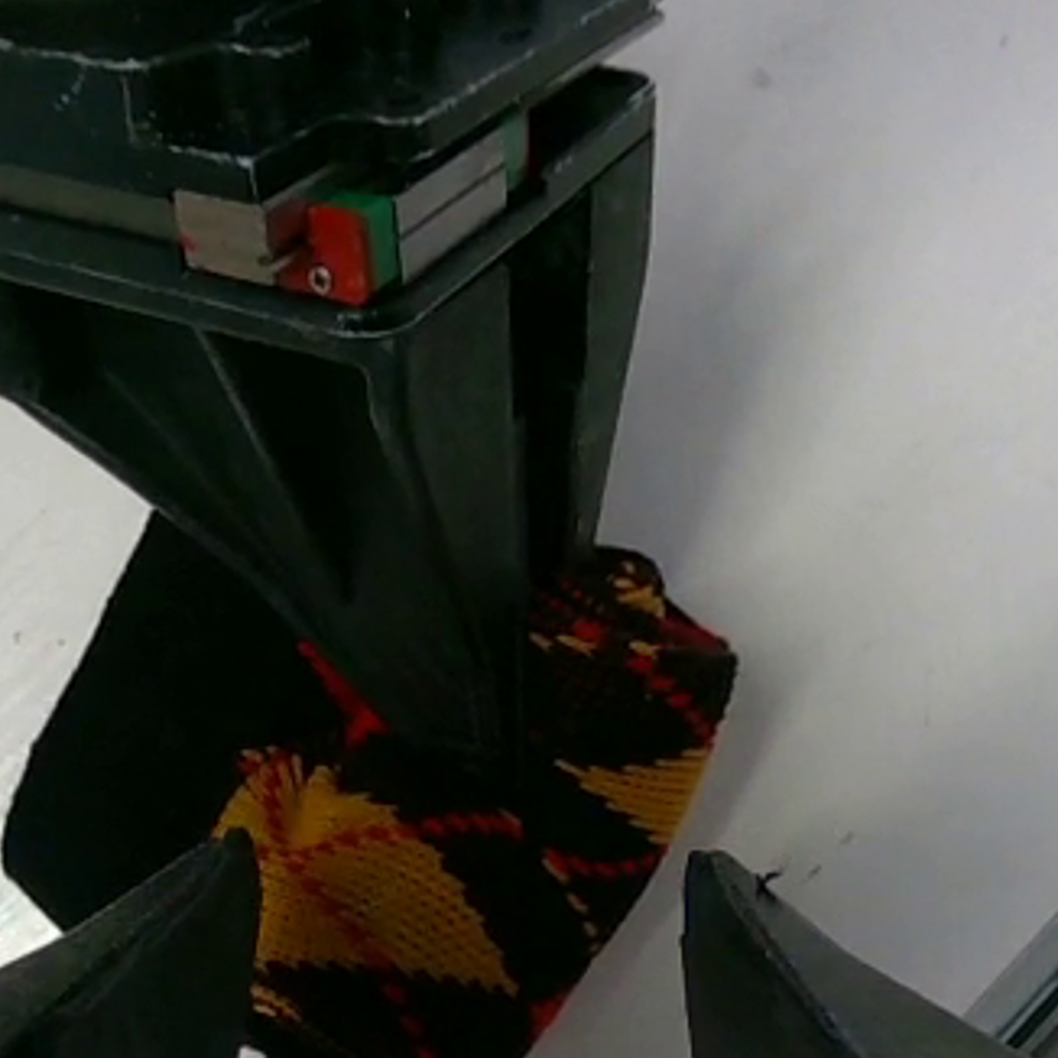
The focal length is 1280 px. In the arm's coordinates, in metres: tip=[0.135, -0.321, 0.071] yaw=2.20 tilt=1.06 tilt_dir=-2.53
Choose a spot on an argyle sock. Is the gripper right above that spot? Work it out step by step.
Argyle sock: pixel (462, 861)
Where the gripper would land: (471, 886)
Gap right in the picture ≈ -0.001 m
Gap up in the picture ≈ 0.003 m
Picture right, in the arm's axes = (cos(yaw), sin(yaw)) = (cos(2.20), sin(2.20)) = (-0.589, 0.808)
Picture up, in the arm's axes = (-sin(yaw), cos(yaw)) = (-0.808, -0.589)
Move = gap right × picture right + gap up × picture up = -0.001 × (-0.589, 0.808) + 0.003 × (-0.808, -0.589) = (-0.002, -0.003) m
Target = tip + move = (0.135, -0.321) + (-0.002, -0.003) = (0.133, -0.324) m
Distance to move = √((-0.002)² + (-0.003)²) = 0.004 m
Lined up (within 0.02 m)? 0.004 < 0.02, so yes
